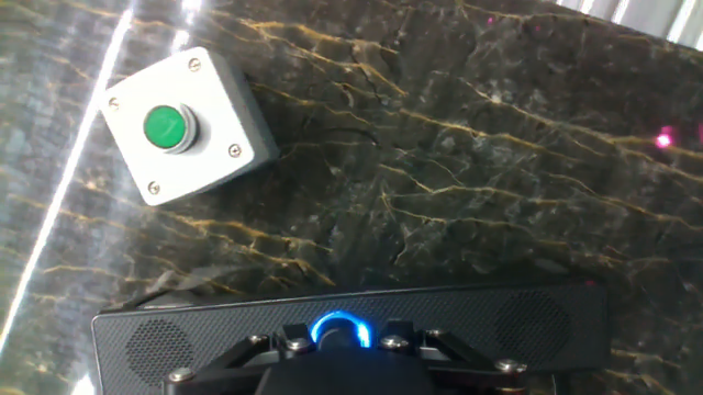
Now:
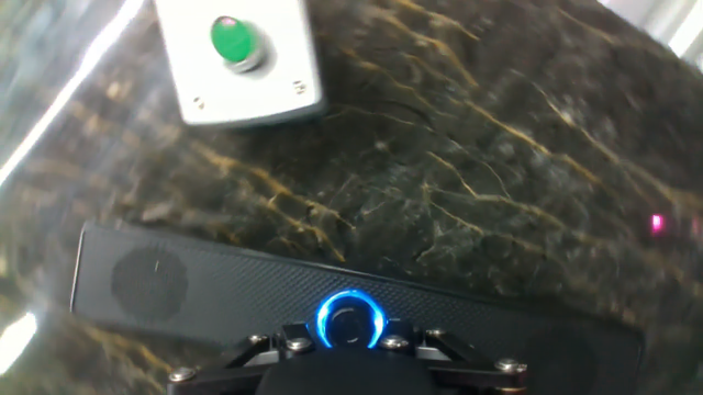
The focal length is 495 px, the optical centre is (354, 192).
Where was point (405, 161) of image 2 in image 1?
[361, 178]
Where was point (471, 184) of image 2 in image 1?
[425, 183]
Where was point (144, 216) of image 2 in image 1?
[147, 290]
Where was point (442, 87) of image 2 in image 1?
[376, 103]
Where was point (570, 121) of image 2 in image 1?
[500, 101]
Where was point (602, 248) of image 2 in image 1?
[561, 206]
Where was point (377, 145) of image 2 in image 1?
[331, 171]
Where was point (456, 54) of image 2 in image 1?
[381, 71]
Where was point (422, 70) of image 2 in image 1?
[354, 94]
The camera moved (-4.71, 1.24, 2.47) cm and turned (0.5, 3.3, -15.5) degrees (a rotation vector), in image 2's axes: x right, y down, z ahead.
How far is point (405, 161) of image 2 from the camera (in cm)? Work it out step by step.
Match in image 1: (361, 178)
Lens distortion: small
Corrected for the turn = (361, 178) rotated by (-0.5, -3.3, 15.5) degrees = (336, 181)
Parallax in x = 336 - 405 = -69 px
Pixels from centre = 336 - 354 = -18 px
Depth = (focal length × move right - pixels from centre × move ahead) / parallax = (495 × (-4.71) - (-18) × 2.47) / (-69) = (-2331.45 - (-44.46)) / (-69) = -2286.99 / (-69) = 33.1 cm
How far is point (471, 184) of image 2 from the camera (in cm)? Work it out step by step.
Match in image 1: (425, 183)
Lens distortion: small
Corrected for the turn = (425, 183) rotated by (-0.5, -3.3, 15.5) degrees = (396, 203)
Parallax in x = 396 - 471 = -75 px
Pixels from centre = 396 - 354 = 42 px
Depth = (focal length × move right - pixels from centre × move ahead) / parallax = (495 × (-4.71) - 42 × 2.47) / (-75) = (-2331.45 - 103.74) / (-75) = -2435.19 / (-75) = 32.5 cm
